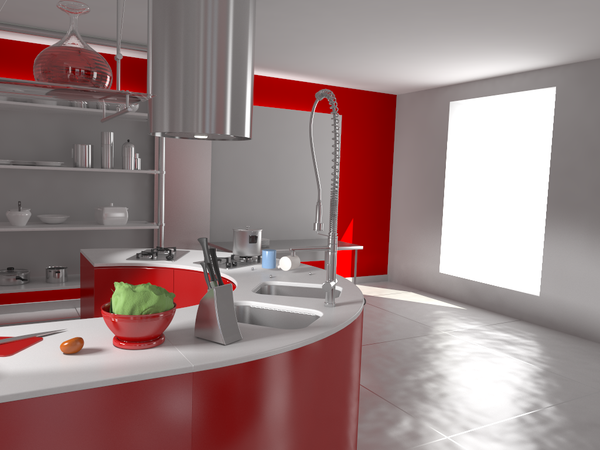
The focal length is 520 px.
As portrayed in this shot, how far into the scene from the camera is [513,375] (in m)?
3.90

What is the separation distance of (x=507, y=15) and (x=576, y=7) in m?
0.43

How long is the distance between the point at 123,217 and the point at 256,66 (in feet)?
7.15

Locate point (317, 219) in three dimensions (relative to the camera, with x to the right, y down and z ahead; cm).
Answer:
(8, -2, 227)

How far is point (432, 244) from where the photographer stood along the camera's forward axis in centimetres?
662

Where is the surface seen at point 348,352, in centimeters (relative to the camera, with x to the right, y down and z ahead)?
(19, 50, 203)

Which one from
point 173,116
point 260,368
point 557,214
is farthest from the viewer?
point 557,214

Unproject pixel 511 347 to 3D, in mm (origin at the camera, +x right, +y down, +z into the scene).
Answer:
(1859, 1075, 4572)

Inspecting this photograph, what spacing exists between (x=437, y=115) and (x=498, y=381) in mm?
3719

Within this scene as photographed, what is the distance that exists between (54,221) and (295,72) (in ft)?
9.88

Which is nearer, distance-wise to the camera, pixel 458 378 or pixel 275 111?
pixel 458 378

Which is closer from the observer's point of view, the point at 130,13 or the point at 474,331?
the point at 130,13

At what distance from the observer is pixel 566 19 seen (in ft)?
12.0

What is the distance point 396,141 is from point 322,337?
572cm

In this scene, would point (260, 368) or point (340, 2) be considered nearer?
point (260, 368)

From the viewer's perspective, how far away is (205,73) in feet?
9.62

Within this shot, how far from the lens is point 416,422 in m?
3.07

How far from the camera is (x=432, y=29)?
158 inches

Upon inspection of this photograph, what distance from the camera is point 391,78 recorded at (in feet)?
19.7

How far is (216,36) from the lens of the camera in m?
2.93

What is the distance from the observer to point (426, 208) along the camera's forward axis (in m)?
6.70

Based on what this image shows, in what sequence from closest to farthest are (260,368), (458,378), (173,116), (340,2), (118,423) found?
(118,423), (260,368), (173,116), (340,2), (458,378)

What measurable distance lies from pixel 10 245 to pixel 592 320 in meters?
5.41
